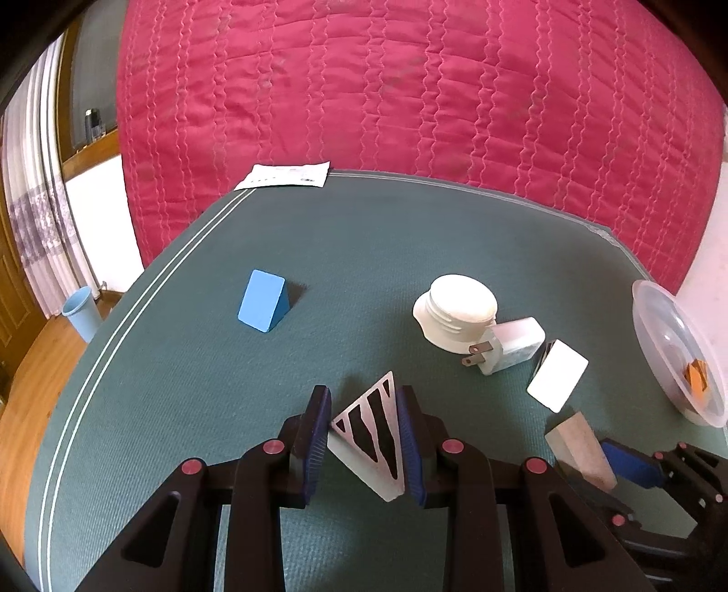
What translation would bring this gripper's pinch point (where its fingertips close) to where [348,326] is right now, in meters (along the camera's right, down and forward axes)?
(-0.011, -0.030, 0.058)

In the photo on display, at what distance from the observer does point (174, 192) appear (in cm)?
48.2

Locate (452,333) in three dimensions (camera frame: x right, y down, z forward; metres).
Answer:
(0.057, 0.009, 0.175)

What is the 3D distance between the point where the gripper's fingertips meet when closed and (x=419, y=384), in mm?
44

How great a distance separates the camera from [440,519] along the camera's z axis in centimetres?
10.4

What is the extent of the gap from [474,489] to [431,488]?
12 mm

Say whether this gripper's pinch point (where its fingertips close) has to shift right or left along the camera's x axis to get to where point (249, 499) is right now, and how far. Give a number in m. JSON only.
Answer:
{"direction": "left", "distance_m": 0.028}

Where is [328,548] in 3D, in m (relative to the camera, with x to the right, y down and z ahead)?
(-0.016, 0.102, 0.093)

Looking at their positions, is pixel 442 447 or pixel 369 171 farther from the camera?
pixel 369 171

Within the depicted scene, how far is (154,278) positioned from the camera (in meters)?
0.21

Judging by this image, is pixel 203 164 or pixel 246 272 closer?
pixel 246 272

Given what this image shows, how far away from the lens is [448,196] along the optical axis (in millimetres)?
389

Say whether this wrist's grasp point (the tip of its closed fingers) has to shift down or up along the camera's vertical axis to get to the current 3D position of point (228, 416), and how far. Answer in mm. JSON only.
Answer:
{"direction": "down", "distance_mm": 19}

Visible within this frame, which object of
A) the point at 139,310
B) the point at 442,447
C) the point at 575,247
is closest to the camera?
the point at 442,447

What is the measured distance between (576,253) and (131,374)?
0.51m

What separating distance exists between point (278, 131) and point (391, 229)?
1.092 feet

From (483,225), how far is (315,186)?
0.814ft

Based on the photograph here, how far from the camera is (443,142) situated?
1.340 ft

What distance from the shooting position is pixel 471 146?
0.41 metres

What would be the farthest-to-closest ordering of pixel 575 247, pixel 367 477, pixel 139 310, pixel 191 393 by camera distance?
1. pixel 575 247
2. pixel 139 310
3. pixel 191 393
4. pixel 367 477

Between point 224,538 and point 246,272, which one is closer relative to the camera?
point 224,538

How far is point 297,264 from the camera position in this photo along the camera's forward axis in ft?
0.78

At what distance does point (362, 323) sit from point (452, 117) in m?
0.43

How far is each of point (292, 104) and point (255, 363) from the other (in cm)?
46.6

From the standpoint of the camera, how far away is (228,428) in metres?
0.13

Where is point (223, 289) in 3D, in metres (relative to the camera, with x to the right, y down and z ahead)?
(-0.117, -0.024, 0.209)

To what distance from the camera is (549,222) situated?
1.240 ft
